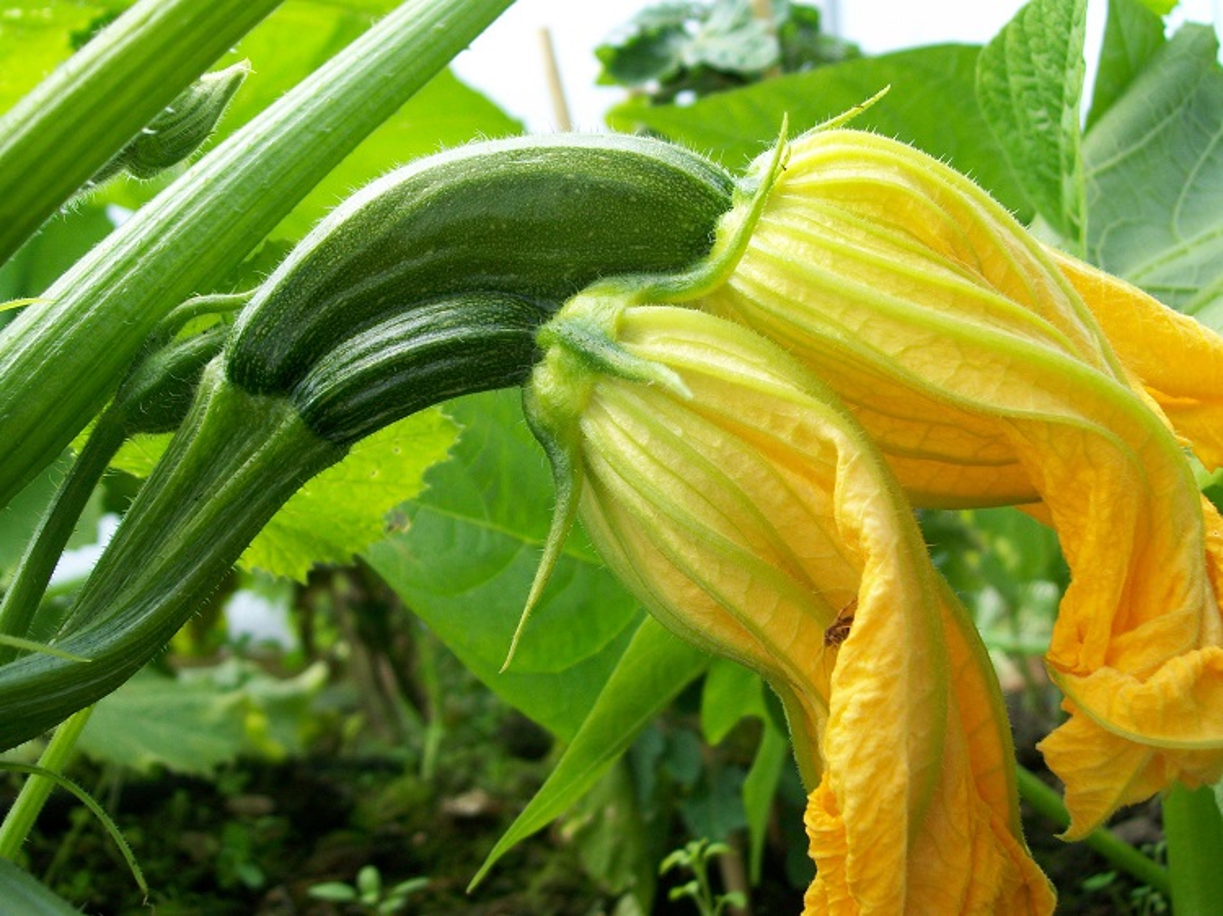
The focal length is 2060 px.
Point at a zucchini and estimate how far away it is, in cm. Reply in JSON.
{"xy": [478, 242], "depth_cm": 40.6}
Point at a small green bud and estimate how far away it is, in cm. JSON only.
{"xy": [178, 126], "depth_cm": 45.0}
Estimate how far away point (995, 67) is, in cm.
56.0
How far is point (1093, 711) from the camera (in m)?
0.372
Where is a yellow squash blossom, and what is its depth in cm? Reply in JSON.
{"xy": [791, 592], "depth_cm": 38.3}
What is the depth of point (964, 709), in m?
0.387
